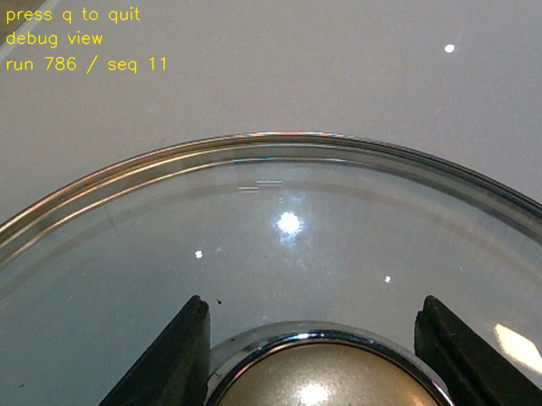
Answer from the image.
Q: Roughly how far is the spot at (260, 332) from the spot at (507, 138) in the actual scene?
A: 0.169 m
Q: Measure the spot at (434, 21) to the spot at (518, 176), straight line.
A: 0.101 m
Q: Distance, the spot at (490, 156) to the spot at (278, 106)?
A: 0.090 m
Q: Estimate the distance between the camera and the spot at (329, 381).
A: 0.077 m
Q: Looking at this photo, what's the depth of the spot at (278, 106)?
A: 0.218 m
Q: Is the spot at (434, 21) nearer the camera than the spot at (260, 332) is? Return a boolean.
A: False
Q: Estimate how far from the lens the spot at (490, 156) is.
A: 0.204 m
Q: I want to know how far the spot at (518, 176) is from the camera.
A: 0.199 m
